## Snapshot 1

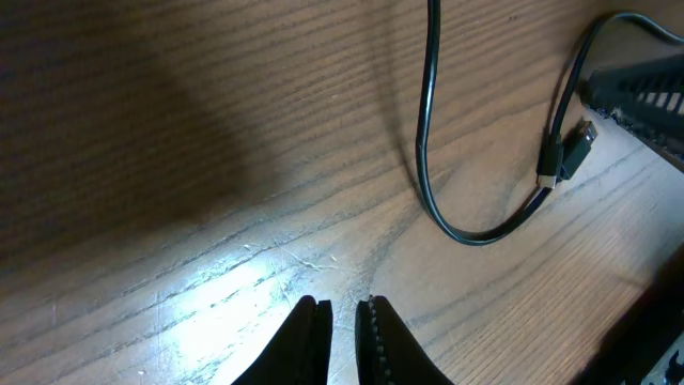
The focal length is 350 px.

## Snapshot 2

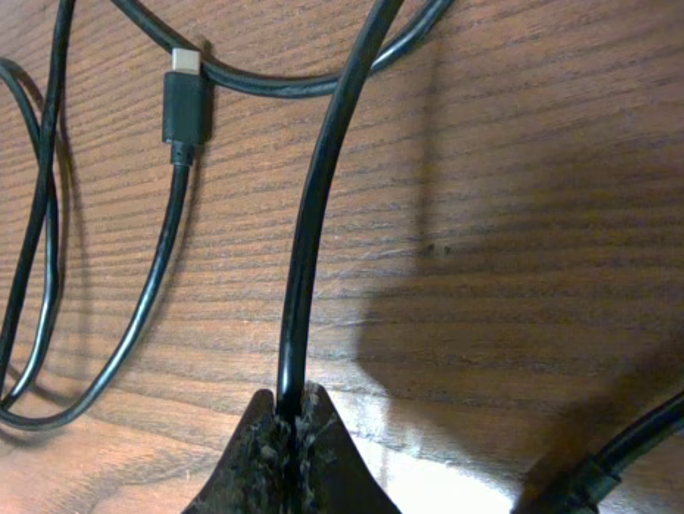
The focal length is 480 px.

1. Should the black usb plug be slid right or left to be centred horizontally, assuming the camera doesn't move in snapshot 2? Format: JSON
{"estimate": "right"}
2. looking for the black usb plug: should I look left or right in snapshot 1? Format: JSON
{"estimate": "right"}
